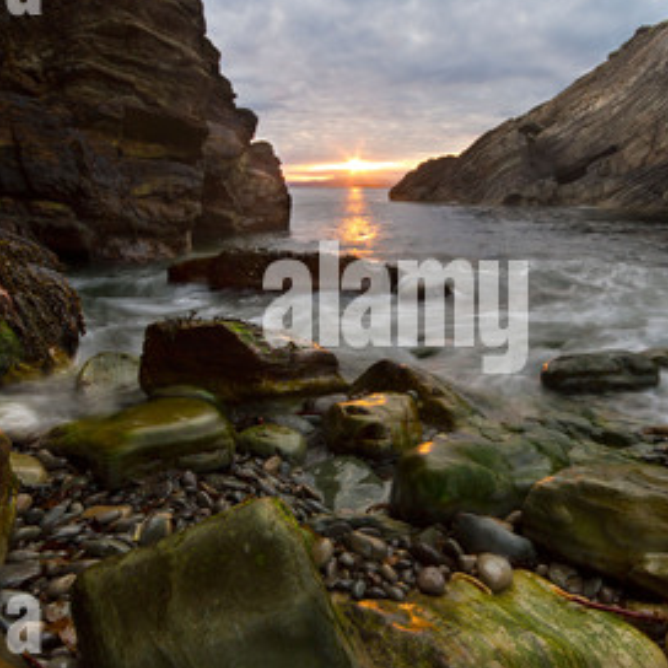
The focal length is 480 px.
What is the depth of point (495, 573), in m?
2.754
